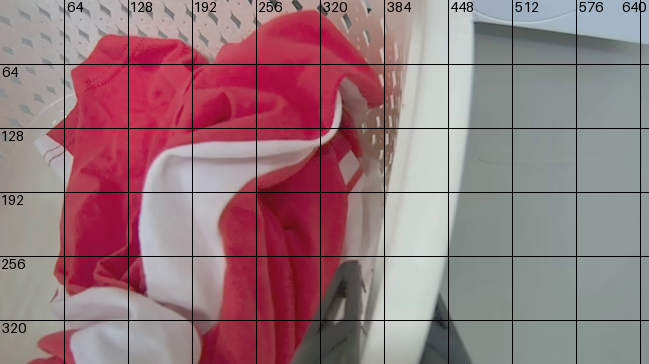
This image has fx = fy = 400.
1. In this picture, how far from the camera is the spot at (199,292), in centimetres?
~13.7 centimeters
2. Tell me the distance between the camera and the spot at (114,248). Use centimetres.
~20.8 centimeters
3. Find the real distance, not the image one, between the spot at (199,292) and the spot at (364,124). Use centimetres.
~9.9 centimeters
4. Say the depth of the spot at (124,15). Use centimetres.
~24.5 centimeters
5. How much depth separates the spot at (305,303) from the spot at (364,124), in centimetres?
~3.6 centimeters
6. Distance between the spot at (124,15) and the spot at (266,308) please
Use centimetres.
~19.4 centimeters
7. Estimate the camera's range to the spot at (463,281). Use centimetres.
~22.8 centimeters
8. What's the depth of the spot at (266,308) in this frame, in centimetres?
~13.3 centimeters
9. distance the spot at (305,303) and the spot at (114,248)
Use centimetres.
~11.3 centimeters
